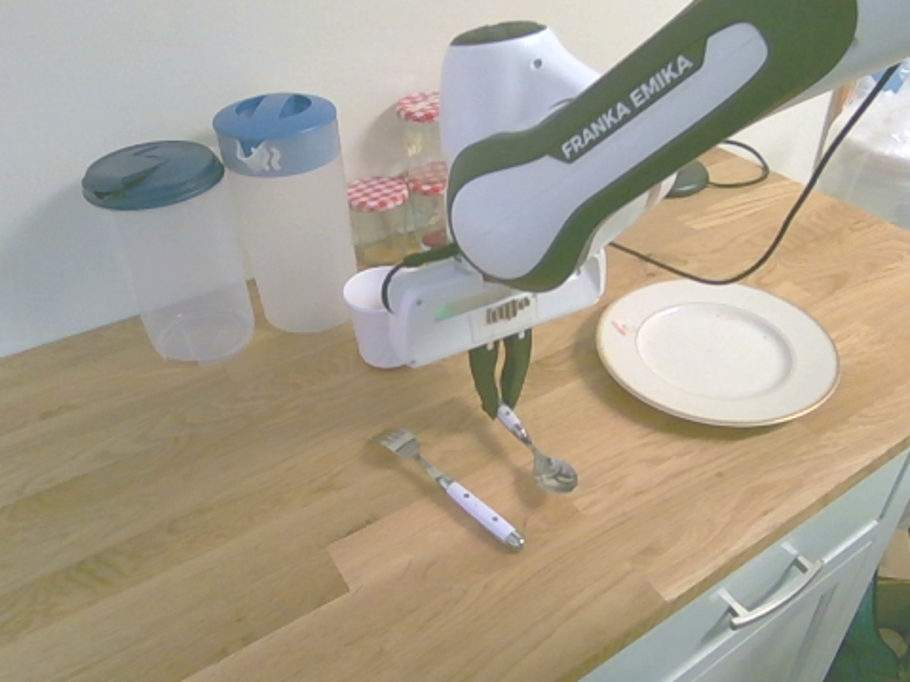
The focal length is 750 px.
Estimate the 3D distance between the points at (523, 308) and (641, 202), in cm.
18.7
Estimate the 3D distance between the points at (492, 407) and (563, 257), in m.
0.29
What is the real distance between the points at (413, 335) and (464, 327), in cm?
4.7
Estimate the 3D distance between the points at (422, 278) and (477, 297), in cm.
5.3
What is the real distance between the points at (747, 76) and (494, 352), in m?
0.37
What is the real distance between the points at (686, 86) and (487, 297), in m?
0.30
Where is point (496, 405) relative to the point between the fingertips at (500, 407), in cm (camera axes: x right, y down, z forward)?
-0.4, -0.4, -2.1
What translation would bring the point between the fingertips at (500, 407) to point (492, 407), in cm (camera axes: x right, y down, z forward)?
-0.7, -0.2, -2.2
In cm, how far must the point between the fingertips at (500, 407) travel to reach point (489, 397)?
3.3
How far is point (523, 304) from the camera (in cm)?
64.1
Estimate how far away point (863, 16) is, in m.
0.32
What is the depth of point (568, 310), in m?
0.67
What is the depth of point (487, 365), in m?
0.67
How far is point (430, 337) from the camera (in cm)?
60.7
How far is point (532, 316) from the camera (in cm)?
65.3
